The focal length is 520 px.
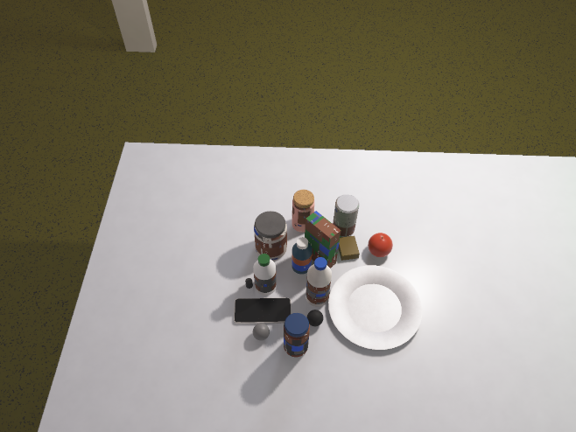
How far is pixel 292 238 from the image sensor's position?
59.34 inches

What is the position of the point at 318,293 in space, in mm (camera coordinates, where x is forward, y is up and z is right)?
(1315, -196, 77)

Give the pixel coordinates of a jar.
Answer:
[270,234]

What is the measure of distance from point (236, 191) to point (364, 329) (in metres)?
0.579

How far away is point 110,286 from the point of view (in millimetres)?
1412

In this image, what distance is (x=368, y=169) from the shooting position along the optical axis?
166.9 centimetres

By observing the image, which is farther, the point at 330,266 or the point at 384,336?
the point at 330,266

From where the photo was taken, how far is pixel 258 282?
1350 mm

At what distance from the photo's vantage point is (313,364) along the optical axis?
1.281 m

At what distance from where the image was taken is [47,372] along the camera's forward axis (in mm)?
1965

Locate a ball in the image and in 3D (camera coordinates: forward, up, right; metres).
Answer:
[315,317], at (1.311, -0.258, 0.070)

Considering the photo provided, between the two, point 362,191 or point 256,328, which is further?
point 362,191

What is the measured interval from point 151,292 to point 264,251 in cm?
32.1

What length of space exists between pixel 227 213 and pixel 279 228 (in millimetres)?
246

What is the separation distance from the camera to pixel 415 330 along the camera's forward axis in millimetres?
1318

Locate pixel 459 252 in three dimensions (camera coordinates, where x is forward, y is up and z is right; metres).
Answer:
(1.480, -0.104, 0.490)

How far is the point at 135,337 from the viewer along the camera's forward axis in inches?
52.13

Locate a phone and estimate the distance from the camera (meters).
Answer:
(262, 310), 1.359 meters

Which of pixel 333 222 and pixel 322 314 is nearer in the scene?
pixel 322 314

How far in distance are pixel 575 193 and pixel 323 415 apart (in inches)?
41.75
